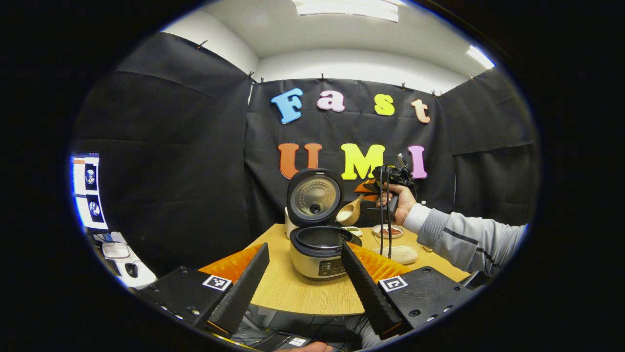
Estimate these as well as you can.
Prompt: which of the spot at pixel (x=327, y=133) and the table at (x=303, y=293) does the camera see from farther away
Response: The spot at pixel (x=327, y=133)

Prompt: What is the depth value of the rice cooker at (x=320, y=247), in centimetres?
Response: Roughly 40.1cm

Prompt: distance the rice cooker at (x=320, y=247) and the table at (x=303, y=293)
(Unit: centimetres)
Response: Roughly 17.3cm

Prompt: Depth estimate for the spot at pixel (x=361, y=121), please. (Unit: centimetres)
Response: Roughly 106.6cm

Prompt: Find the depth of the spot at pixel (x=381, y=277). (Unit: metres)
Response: Roughly 0.080m

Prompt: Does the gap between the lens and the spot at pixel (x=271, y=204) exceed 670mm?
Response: Yes

